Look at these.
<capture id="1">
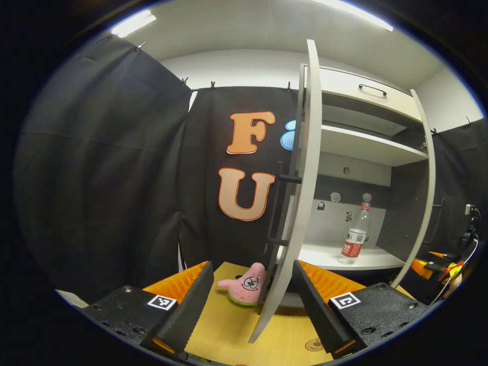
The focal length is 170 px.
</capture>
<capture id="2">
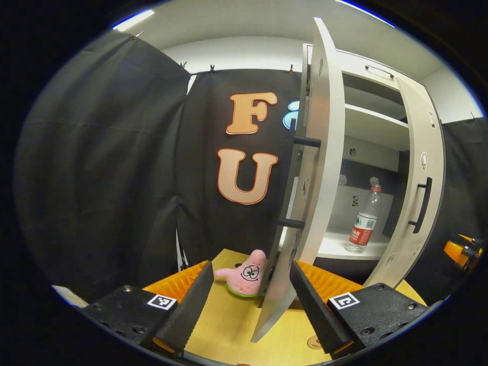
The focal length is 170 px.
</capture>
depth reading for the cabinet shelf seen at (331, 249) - 38.0 centimetres
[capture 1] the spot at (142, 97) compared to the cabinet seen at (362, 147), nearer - the cabinet seen at (362, 147)
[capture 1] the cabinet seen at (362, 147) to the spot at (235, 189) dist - 64.6 centimetres
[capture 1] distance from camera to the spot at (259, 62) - 96.8 centimetres
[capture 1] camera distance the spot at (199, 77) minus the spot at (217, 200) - 22.4 centimetres
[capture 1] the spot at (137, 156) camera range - 59.2 centimetres
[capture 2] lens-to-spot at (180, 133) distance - 81.7 centimetres
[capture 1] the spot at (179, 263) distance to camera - 82.8 centimetres
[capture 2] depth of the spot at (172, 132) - 78.0 centimetres
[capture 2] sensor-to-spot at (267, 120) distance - 77.3 centimetres
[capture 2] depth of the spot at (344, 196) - 58.0 centimetres
